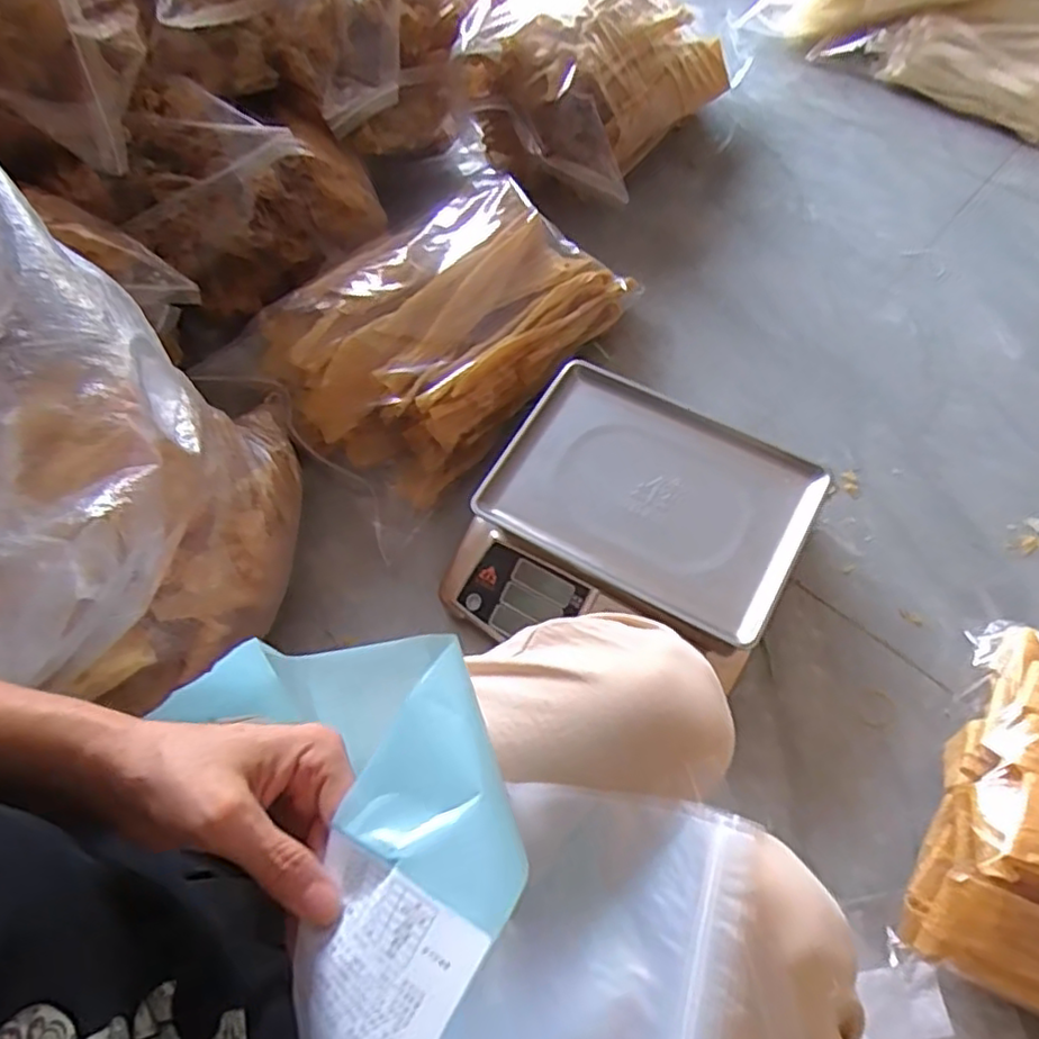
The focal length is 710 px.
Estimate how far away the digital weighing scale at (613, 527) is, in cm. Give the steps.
Endpoints: (481, 481), (773, 613)
Physical size ~ 36.8 cm
Apparent size = sqrt((773 - 481)**2 + (613 - 481)**2) = 320 px
Depth = focal length * physical size / apparent size = 710 * 36.8 / 320 = 81.6 cm
